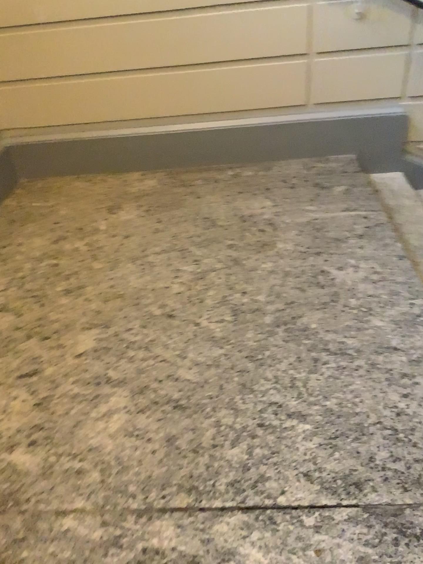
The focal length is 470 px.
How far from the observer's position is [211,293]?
215cm

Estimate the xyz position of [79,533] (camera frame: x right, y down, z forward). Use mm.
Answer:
(-373, 732, 1342)

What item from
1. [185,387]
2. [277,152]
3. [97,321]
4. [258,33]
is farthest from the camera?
[277,152]

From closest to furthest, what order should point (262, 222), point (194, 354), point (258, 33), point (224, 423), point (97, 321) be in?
1. point (224, 423)
2. point (194, 354)
3. point (97, 321)
4. point (262, 222)
5. point (258, 33)

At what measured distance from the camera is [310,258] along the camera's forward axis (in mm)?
2295

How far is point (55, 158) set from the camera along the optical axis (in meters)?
3.26

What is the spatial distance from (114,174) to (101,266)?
1.11 meters

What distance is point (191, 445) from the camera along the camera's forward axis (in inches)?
60.7

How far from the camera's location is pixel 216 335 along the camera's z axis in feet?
6.35

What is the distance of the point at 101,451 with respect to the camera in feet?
5.10

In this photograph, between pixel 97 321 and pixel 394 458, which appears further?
pixel 97 321

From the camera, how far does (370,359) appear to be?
175cm

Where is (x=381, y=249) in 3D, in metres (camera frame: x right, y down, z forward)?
(0.83, -0.13, 2.29)

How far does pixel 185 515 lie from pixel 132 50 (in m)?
2.59

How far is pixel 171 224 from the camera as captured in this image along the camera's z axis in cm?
268

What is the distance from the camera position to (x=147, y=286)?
2.24 metres

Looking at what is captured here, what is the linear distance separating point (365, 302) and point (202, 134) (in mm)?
1714

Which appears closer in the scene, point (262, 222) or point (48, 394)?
point (48, 394)

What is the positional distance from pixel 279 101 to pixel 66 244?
1.62 meters

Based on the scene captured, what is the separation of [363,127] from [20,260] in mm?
2276

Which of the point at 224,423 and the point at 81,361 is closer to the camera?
the point at 224,423

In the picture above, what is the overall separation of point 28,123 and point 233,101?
4.51 ft

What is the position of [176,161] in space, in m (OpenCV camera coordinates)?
(-0.24, -0.79, 3.25)
